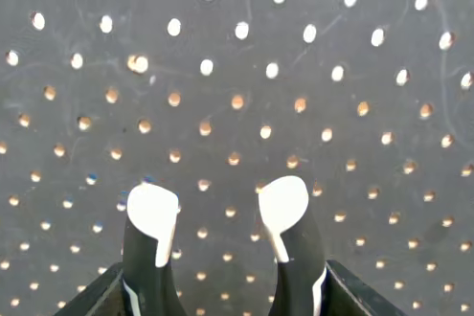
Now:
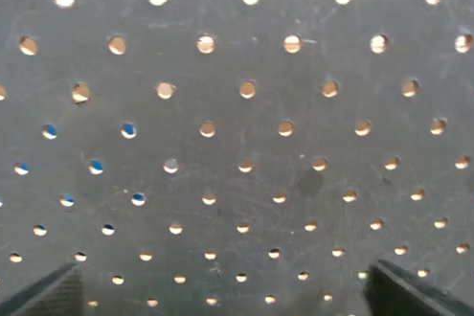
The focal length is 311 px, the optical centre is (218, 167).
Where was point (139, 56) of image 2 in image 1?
[190, 161]
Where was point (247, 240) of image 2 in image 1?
[252, 284]
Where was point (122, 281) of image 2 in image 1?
hidden
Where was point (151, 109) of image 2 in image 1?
[194, 193]
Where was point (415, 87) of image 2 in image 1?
[377, 192]
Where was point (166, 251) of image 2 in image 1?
[191, 287]
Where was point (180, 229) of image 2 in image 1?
[204, 272]
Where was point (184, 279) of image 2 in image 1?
[202, 308]
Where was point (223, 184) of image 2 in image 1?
[238, 244]
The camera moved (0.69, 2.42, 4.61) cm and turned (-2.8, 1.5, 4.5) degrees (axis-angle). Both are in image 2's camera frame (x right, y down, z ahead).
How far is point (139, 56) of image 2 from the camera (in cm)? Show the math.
Same point in image 1: (190, 161)
Lens distortion: small
Corrected for the turn = (190, 161) rotated by (2.8, -1.5, -4.5) degrees = (181, 148)
Shift in y = 148 − 56 = 92 px
Pixels from centre = 148 − 167 = -19 px
Depth = (focal length × move down − pixels from centre × move ahead) / shift = (311 × 2.42 − (-19) × 4.61) / 92 = (752.62 − (-87.59)) / 92 = 840.21 / 92 = 9.1 cm
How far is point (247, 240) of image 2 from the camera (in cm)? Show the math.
Same point in image 1: (252, 284)
Lens distortion: small
Corrected for the turn = (252, 284) rotated by (2.8, -1.5, -4.5) degrees = (252, 264)
Shift in y = 264 − 240 = 24 px
Pixels from centre = 264 − 167 = 97 px
Depth = (focal length × move down − pixels from centre × move ahead) / shift = (311 × 2.42 − 97 × 4.61) / 24 = (752.62 − 447.17) / 24 = 305.45 / 24 = 12.7 cm
